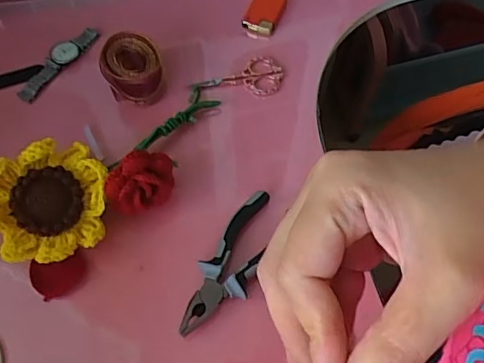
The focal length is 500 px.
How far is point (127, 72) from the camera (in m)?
0.526
